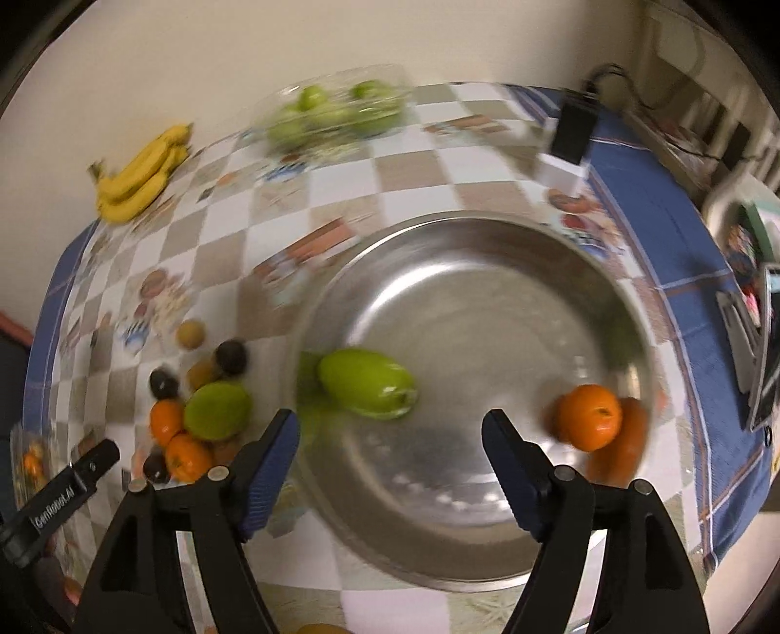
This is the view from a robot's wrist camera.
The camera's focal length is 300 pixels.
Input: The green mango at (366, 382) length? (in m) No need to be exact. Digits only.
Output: 0.06
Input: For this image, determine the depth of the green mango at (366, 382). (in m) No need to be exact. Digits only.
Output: 0.16
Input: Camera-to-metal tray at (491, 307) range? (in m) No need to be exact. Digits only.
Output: 0.20
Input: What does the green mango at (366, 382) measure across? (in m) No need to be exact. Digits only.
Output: 0.04
